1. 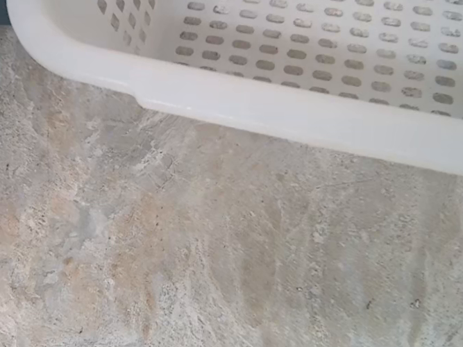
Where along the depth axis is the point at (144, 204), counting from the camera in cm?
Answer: The point at (144, 204) sits about 25.8 centimeters away.
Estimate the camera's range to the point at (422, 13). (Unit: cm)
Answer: I'd estimate 28.3 centimeters.
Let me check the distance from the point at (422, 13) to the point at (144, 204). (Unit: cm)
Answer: It's about 19.0 centimeters.
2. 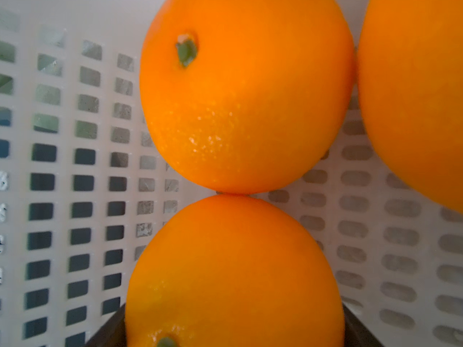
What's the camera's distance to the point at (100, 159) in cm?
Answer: Looks like 10.8 centimeters.
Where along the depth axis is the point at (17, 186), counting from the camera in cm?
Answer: The point at (17, 186) sits about 8.8 centimeters away.
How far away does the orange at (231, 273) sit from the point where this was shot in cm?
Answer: Maybe 6.1 centimeters.
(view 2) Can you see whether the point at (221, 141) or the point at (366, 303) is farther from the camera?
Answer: That would be the point at (366, 303).
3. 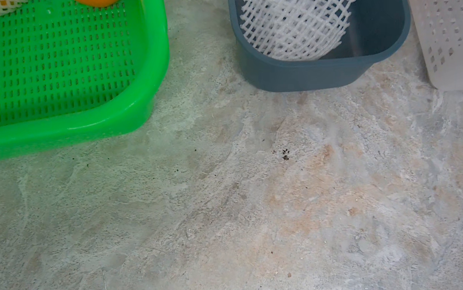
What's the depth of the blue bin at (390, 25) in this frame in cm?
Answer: Maybe 24.7 centimeters.
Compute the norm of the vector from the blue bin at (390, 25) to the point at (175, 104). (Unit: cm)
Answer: About 22.3 centimeters.
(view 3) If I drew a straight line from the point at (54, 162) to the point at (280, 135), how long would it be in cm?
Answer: About 22.9 centimeters apart.
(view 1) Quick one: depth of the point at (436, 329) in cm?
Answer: Its depth is about 24.4 centimeters.
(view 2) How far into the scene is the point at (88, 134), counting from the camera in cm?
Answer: That's 10.5 centimeters.
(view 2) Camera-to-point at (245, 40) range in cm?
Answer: I'd estimate 6.3 centimeters.
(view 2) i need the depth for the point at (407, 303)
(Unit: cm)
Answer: Depth: 8.8 centimeters.
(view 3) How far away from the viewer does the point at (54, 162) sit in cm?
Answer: The camera is 25.8 centimeters from the point at (54, 162).
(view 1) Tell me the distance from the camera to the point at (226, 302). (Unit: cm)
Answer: Roughly 24.6 centimeters.
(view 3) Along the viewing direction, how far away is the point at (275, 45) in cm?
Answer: Somewhere near 24.7 centimeters.
